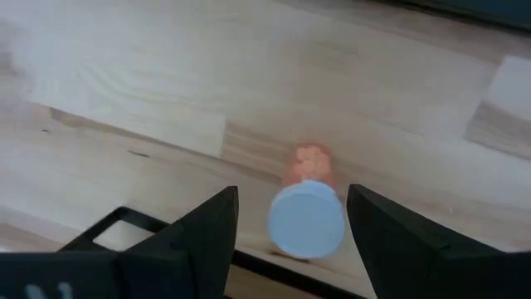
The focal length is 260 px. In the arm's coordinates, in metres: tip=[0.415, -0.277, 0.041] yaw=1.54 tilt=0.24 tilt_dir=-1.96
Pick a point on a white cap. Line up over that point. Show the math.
White cap: pixel (306, 218)
Going straight down, the gripper lands at: (289, 195)
Error right in the picture ≈ 0.008 m
Error up in the picture ≈ -0.003 m
Picture right, in the arm's axes = (cos(yaw), sin(yaw)) = (cos(1.54), sin(1.54)) = (0.031, 1.000)
Picture up, in the arm's axes = (-sin(yaw), cos(yaw)) = (-1.000, 0.031)
Move = error right · picture right + error up · picture up = 0.008 · (0.031, 1.000) + (-0.003) · (-1.000, 0.031) = (0.003, 0.008) m
Goal = tip + move = (0.415, -0.277) + (0.003, 0.008) = (0.418, -0.269) m
Distance to move = √(0.003² + 0.008²) = 0.009 m
Lined up already (within 0.02 m)? 0.009 < 0.02, so yes
